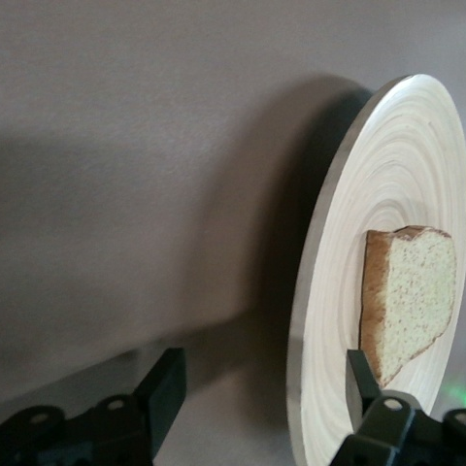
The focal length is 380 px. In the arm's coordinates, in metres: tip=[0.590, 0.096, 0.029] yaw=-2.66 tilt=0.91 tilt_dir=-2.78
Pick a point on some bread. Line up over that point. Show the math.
Bread: at (412, 292)
Going straight down, the gripper lands at: (211, 356)
Error right in the picture ≈ 0.182 m
Error up in the picture ≈ -0.012 m, after correcting for the viewing angle (in raw pixels, the point is above the landing spot)
Picture right, in the arm's axes = (cos(yaw), sin(yaw)) = (cos(-2.66), sin(-2.66)) = (-0.886, -0.463)
Picture up, in the arm's axes = (-sin(yaw), cos(yaw)) = (0.463, -0.886)
Move = error right * picture right + error up * picture up = 0.182 * (-0.886, -0.463) + (-0.012) * (0.463, -0.886) = (-0.167, -0.074) m
Goal = tip + move = (0.590, 0.096) + (-0.167, -0.074) = (0.423, 0.022) m
Distance to move = sqrt((-0.167)^2 + (-0.074)^2) = 0.183 m
Already lined up (within 0.02 m)? 0.183 >= 0.02, so no
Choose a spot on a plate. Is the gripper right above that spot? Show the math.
Plate: at (402, 185)
Going straight down, the gripper lands at: (211, 356)
Error right in the picture ≈ 0.188 m
Error up in the picture ≈ 0.074 m
Picture right, in the arm's axes = (cos(yaw), sin(yaw)) = (cos(-2.66), sin(-2.66)) = (-0.886, -0.463)
Picture up, in the arm's axes = (-sin(yaw), cos(yaw)) = (0.463, -0.886)
Move = error right * picture right + error up * picture up = 0.188 * (-0.886, -0.463) + 0.074 * (0.463, -0.886) = (-0.132, -0.153) m
Goal = tip + move = (0.590, 0.096) + (-0.132, -0.153) = (0.458, -0.057) m
Distance to move = sqrt((-0.132)^2 + (-0.153)^2) = 0.202 m
Lined up (within 0.02 m)? 0.202 >= 0.02, so no
